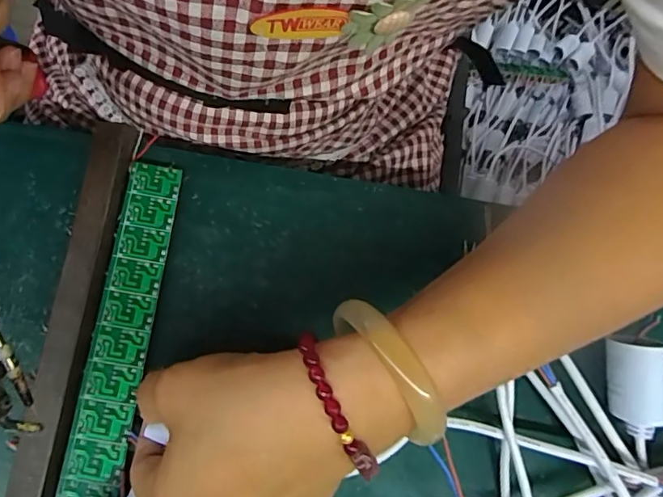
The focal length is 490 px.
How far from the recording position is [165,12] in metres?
0.193

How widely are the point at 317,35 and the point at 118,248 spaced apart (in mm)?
159

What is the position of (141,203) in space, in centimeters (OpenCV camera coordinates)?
(-11.2, -2.7, 27.2)

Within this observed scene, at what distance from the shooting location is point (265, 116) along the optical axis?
0.335 m

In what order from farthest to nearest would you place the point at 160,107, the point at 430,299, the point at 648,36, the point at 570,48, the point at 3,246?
1. the point at 570,48
2. the point at 160,107
3. the point at 3,246
4. the point at 648,36
5. the point at 430,299

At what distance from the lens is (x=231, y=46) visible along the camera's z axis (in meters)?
0.211

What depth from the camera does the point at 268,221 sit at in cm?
30.4

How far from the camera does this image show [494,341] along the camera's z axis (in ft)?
0.670

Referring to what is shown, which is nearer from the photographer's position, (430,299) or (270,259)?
(430,299)

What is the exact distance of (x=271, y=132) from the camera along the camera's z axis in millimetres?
347

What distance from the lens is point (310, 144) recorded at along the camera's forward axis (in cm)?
36.1

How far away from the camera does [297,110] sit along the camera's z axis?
13.38 inches

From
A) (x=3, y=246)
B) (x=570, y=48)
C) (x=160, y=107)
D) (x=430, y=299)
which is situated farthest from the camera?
(x=570, y=48)

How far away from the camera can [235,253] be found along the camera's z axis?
29.6 centimetres

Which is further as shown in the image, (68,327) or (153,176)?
(153,176)

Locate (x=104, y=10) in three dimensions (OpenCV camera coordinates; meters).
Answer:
(-0.113, -0.119, 0.219)

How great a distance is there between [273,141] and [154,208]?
111 millimetres

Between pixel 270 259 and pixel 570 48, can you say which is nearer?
pixel 270 259

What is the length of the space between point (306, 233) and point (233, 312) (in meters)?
0.066

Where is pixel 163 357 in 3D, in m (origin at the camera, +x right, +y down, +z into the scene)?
(-0.097, 0.061, 0.275)

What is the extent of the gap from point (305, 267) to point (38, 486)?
180mm

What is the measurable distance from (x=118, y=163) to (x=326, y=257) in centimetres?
13.7

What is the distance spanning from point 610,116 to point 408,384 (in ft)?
2.593
